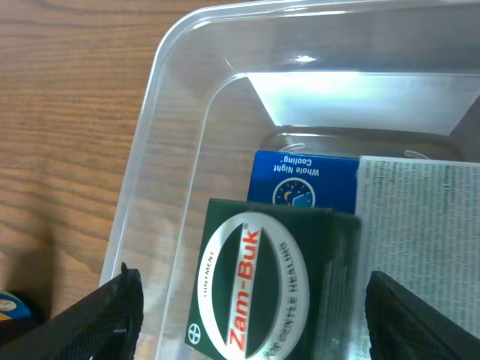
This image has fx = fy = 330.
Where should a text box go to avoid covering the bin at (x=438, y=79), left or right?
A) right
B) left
B
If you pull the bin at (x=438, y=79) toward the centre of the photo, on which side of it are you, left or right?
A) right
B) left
B
